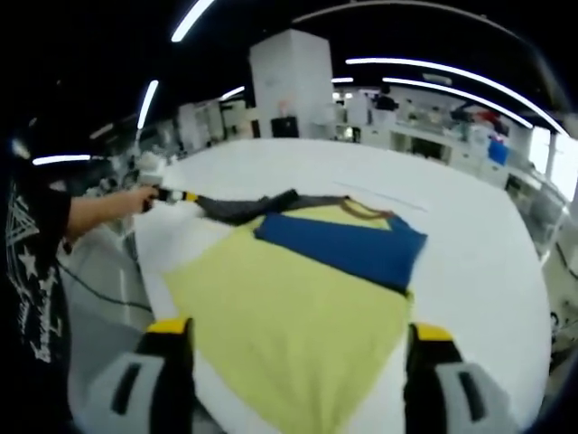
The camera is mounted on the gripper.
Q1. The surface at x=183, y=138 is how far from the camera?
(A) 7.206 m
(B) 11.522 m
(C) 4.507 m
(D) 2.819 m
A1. (C)

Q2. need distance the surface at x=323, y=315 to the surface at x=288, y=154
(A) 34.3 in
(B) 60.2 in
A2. (A)

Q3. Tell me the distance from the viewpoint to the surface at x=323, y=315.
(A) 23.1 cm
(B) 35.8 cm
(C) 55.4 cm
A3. (A)

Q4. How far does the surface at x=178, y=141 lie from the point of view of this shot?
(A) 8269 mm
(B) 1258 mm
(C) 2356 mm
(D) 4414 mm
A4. (D)

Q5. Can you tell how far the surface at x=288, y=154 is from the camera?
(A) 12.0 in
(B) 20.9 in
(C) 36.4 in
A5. (C)

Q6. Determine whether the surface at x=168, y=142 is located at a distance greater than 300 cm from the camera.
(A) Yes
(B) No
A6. (A)

